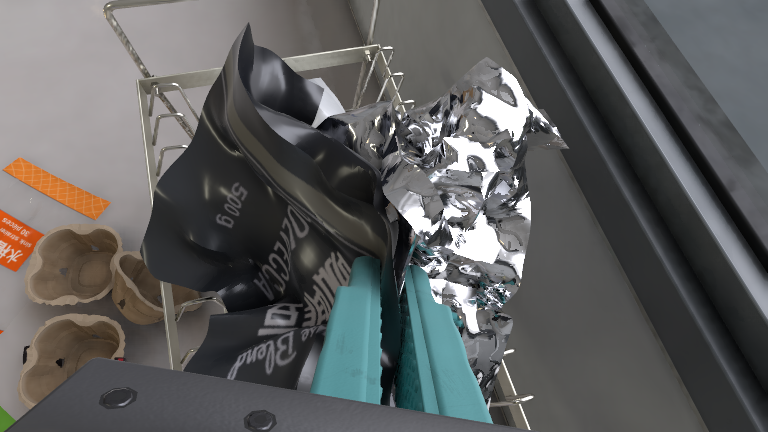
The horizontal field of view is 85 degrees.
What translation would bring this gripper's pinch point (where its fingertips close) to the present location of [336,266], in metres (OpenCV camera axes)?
(-0.024, -0.006, 0.025)

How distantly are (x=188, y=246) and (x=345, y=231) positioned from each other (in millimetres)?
107

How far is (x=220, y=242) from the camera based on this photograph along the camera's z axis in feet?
0.770

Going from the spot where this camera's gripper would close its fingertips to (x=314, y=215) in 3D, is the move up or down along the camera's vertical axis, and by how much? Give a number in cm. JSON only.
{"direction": "up", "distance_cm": 3.1}

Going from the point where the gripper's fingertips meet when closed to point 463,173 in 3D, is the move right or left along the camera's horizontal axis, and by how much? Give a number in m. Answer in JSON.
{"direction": "right", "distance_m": 0.029}

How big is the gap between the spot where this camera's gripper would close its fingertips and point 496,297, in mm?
62

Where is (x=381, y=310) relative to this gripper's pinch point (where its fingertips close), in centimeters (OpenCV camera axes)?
(-0.2, 0.0, -4.7)

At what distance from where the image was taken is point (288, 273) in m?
0.237

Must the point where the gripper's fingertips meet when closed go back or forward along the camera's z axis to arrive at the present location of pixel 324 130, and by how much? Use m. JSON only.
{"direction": "forward", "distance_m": 0.032}

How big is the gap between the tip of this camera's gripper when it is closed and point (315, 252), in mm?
50

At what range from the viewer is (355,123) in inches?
8.09

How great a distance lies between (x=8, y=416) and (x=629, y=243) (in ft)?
2.289

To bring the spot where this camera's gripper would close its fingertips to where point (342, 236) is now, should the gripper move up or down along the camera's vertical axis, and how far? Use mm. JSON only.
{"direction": "up", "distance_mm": 21}

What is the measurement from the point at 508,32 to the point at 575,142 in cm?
12.0

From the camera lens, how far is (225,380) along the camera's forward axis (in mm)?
69

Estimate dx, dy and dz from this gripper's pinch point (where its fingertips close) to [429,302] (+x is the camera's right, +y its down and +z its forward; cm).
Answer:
(1.5, -0.1, -4.0)

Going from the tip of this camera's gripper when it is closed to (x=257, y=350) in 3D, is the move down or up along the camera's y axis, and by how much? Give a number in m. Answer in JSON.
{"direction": "down", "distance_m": 0.032}

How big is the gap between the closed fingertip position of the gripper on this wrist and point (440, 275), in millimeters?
43

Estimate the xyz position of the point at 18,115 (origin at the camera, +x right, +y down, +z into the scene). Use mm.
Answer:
(-581, -160, 666)

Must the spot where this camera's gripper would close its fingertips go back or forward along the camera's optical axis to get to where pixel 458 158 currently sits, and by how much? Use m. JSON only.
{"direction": "back", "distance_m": 0.024}
